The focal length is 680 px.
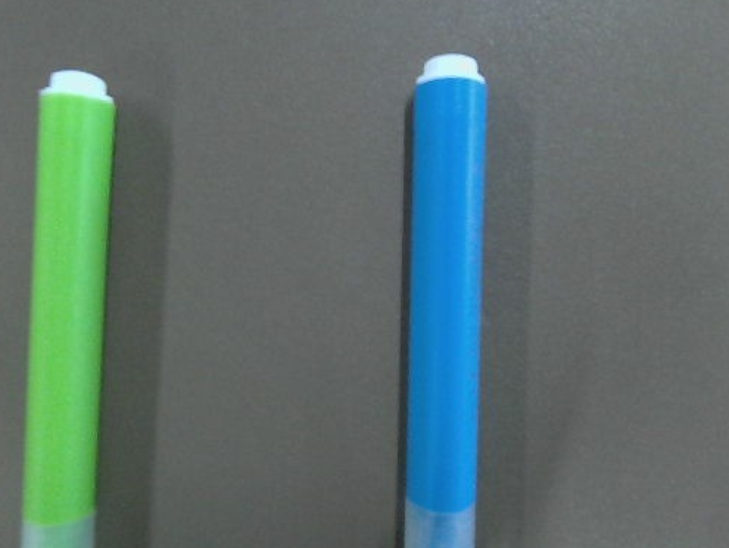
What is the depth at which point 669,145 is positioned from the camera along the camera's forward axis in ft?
0.514

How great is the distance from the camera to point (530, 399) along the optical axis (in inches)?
6.19

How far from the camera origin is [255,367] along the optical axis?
6.17 inches

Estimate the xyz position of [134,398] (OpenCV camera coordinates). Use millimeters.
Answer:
(-53, 28, 156)

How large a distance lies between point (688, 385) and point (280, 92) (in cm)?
11.5

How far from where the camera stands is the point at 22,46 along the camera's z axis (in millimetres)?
154

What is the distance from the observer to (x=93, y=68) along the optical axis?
0.155 metres

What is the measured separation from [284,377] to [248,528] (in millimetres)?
35

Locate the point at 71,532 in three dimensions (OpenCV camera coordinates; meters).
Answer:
(-0.063, 0.055, 0.147)

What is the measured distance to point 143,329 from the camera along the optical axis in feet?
0.512

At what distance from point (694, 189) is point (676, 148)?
10mm

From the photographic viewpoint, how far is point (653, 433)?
15.8 cm

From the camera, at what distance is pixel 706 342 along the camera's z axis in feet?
0.517

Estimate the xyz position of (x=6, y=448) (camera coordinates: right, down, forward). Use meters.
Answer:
(-0.082, 0.040, 0.156)

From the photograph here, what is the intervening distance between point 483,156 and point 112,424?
103 mm

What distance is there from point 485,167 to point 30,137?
105 millimetres

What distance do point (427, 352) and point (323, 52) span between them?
72mm

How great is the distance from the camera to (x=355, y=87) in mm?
156
